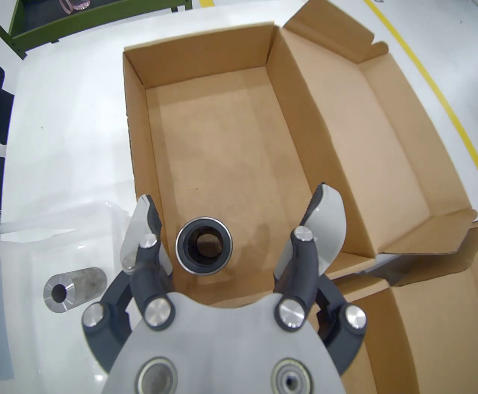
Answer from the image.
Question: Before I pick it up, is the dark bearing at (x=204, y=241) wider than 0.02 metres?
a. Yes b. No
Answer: a

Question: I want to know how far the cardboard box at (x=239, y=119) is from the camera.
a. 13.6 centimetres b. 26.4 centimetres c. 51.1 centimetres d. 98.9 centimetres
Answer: b

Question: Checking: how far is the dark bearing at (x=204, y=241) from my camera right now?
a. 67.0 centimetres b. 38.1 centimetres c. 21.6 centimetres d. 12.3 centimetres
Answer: c

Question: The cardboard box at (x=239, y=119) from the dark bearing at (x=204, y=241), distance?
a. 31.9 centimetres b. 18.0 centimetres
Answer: b

